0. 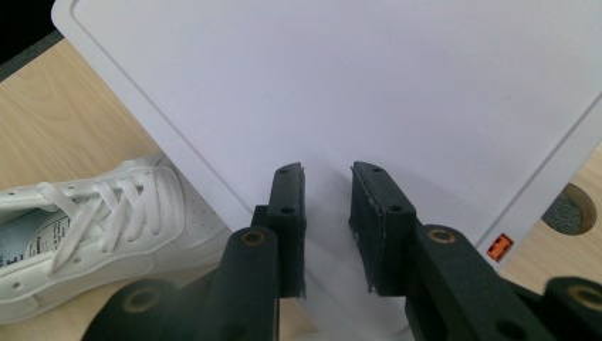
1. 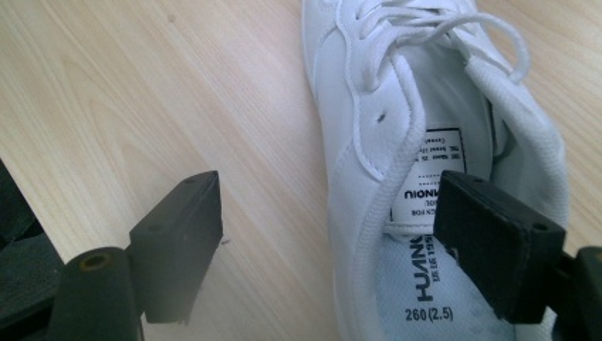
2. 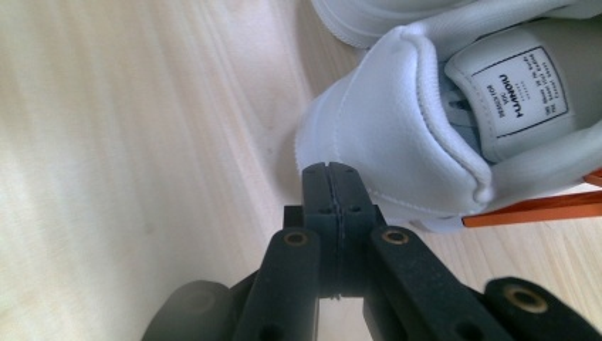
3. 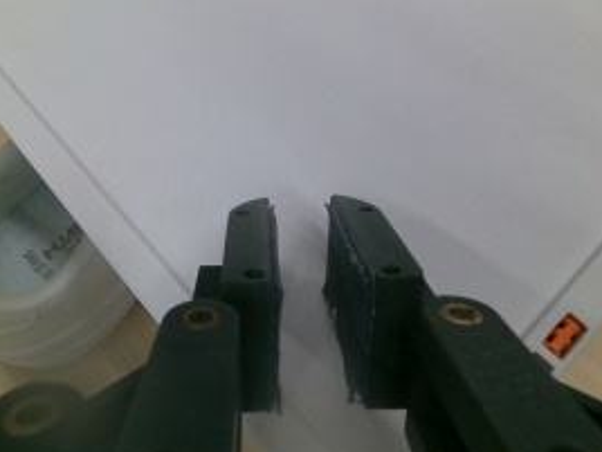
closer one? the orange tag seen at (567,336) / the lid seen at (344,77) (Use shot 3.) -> orange tag
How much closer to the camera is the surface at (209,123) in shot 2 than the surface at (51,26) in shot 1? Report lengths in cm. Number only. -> 3.6
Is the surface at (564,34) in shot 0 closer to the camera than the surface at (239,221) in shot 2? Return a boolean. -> True
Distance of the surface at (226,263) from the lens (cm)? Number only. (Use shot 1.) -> 19.1
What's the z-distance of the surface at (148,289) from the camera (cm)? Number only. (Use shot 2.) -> 17.8
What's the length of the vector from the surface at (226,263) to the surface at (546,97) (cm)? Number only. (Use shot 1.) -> 23.7
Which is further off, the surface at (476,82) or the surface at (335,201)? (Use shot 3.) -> surface at (476,82)
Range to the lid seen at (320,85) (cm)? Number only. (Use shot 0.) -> 12.5
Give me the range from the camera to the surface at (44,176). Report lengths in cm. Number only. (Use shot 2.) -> 17.4
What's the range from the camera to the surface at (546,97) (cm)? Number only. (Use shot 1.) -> 20.6
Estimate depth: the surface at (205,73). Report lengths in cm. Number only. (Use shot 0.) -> 13.6
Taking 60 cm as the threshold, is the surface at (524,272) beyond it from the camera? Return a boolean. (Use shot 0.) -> False
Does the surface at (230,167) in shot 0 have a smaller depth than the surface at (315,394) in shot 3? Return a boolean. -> False
